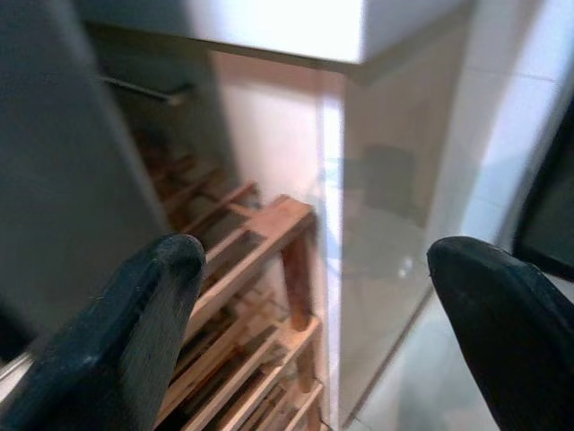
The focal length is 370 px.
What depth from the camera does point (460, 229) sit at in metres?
0.95

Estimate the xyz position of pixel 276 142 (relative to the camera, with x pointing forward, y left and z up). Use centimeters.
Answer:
(33.1, 1.4, 6.6)

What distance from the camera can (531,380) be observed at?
0.215ft

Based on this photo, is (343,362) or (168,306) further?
(343,362)

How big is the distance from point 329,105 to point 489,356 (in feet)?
0.70

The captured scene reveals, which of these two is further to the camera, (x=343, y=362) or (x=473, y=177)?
(x=473, y=177)

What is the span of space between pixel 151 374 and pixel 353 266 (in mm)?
369

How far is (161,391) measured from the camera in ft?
0.25

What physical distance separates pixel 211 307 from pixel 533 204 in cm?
99.6

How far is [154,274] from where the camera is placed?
7.1 cm

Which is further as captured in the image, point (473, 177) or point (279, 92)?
point (473, 177)

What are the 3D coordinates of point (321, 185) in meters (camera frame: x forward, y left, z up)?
(0.326, -0.026, 0.027)

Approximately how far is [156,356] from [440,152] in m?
0.50

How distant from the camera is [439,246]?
0.320 ft

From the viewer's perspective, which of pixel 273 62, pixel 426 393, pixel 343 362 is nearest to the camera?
pixel 273 62

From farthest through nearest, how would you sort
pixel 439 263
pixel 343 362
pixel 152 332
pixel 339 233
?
pixel 343 362
pixel 339 233
pixel 439 263
pixel 152 332

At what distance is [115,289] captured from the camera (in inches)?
2.69

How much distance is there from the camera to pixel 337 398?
67.0cm

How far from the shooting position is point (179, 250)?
0.283 ft

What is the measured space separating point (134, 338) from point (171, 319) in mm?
18

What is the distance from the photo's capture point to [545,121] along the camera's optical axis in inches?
27.67

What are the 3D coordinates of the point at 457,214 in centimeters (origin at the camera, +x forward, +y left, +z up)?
(87.0, -39.5, 0.4)

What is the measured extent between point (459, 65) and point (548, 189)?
696 mm
